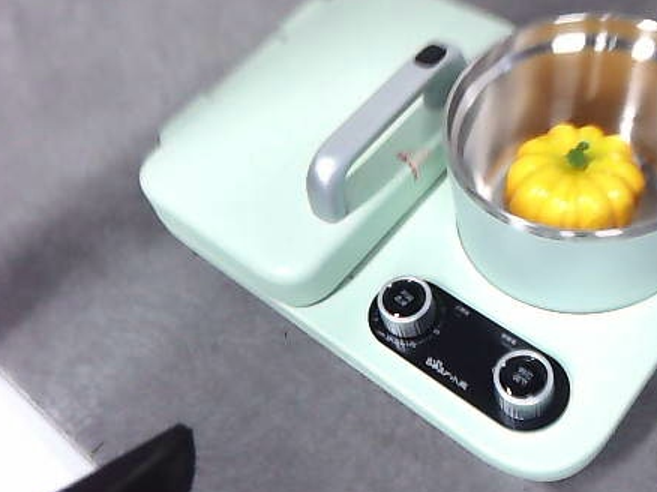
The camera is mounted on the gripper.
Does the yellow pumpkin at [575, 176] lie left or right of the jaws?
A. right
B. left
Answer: A.
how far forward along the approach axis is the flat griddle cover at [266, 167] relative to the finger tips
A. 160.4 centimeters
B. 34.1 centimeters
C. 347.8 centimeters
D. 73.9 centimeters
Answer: B.
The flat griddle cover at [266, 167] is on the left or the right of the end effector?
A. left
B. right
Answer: A.
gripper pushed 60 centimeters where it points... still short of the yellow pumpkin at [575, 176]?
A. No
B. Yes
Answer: A.
